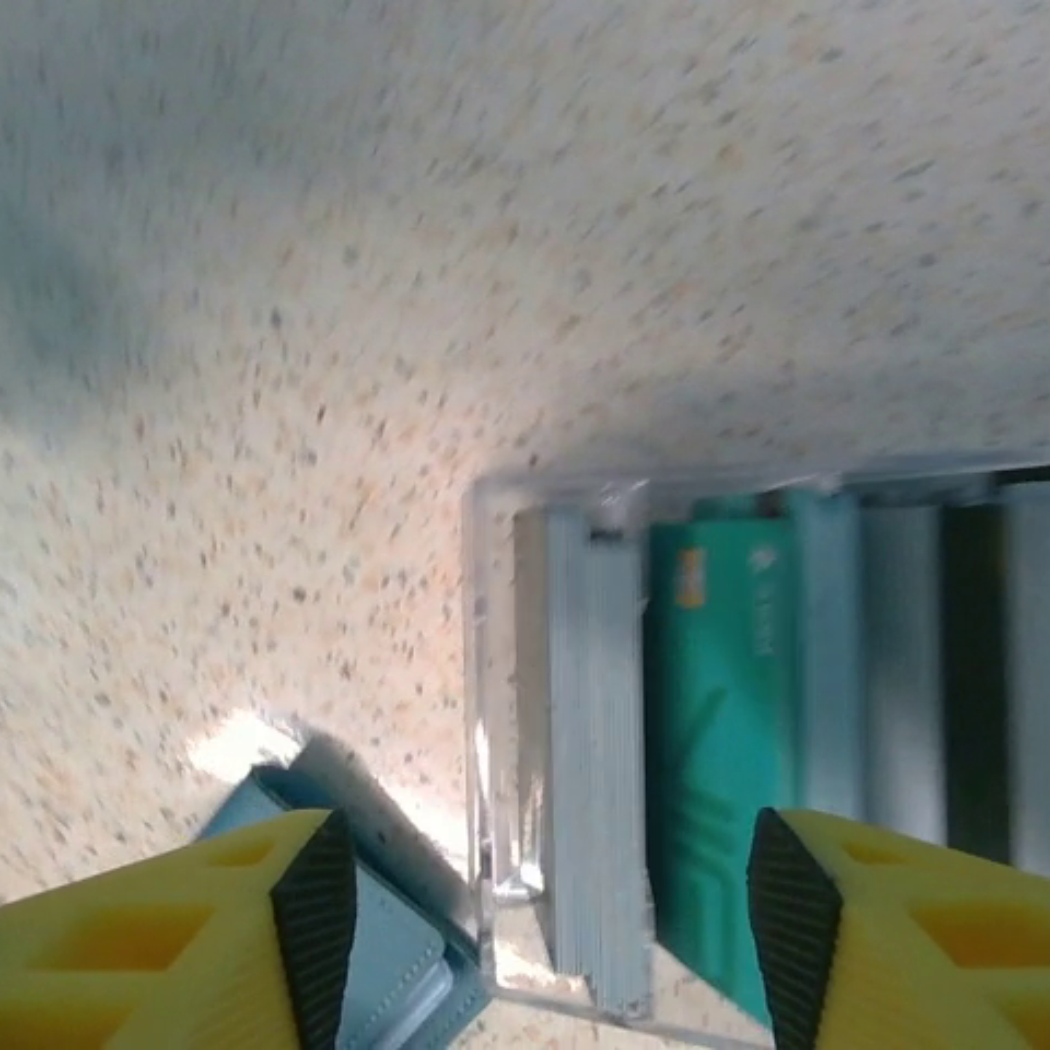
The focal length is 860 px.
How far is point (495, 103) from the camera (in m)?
0.215
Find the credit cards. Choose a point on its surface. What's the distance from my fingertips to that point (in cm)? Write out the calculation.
Where the fingertips would meet: pixel (551, 852), depth: about 9.3 cm
Credit cards: pixel (722, 701), depth: about 15.1 cm
Ahead = object depth - fingertip depth = 15.1 - 9.3 = 5.8 cm
Right of the fingertips: about 3.1 cm
Down from the fingertips: about -0.5 cm
Total distance = sqrt(ahead^2 + right^2 + down^2) = sqrt(5.8^2 + 3.1^2 + (-0.5)^2) = 6.6 cm
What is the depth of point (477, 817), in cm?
21.7
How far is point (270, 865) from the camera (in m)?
0.076
